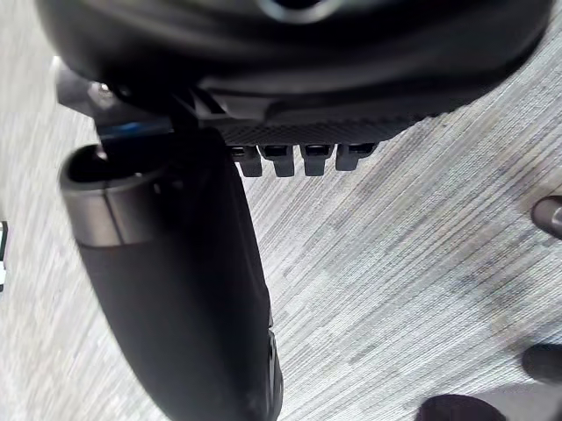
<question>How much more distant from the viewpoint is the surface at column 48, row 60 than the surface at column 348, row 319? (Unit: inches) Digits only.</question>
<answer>46.0</answer>
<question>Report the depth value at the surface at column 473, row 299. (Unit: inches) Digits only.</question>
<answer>19.4</answer>
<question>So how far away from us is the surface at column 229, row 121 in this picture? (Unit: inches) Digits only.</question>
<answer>2.1</answer>
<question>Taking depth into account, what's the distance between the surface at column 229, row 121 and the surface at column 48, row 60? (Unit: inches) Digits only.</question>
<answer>103.4</answer>
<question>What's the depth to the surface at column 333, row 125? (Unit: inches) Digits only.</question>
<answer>2.4</answer>
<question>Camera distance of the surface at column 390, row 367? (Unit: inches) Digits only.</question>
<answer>22.7</answer>
